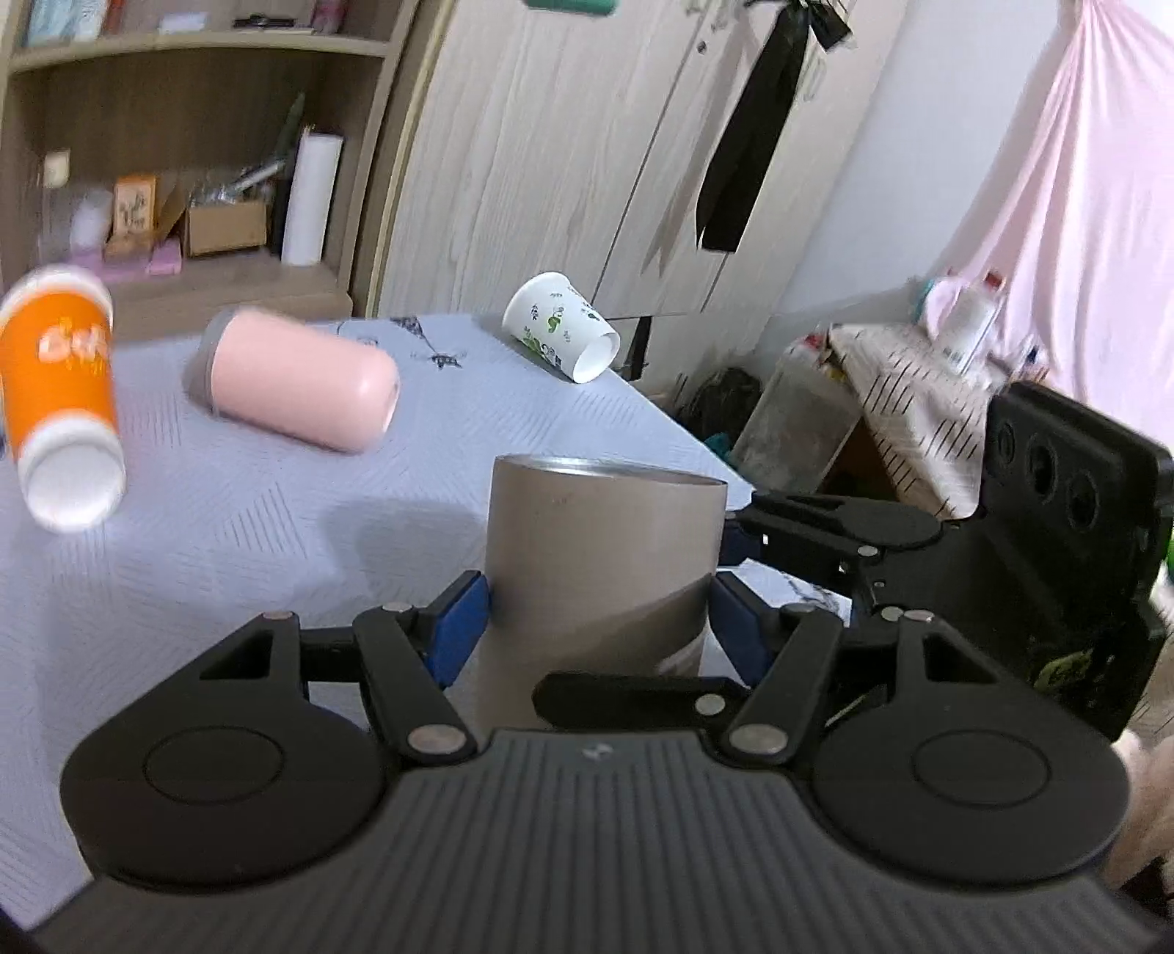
Using a heat-style depth colormap where near is light and far is dark, would the pink cup located at x=275, y=372 or the white patterned cup located at x=552, y=319 be the darker patch? Select the white patterned cup located at x=552, y=319 or the pink cup located at x=275, y=372.
A. the white patterned cup
B. the pink cup

A.

If the pink cup located at x=275, y=372 and the white patterned cup located at x=552, y=319 swapped places, on which side of the pink cup located at x=275, y=372 would the white patterned cup located at x=552, y=319 then be in the image, right or left?
A. left
B. right

A.

If the pink cup located at x=275, y=372 were knocked directly away from the white patterned cup located at x=552, y=319, would it slide toward the left or right edge of the picture?
A. right
B. left

B.

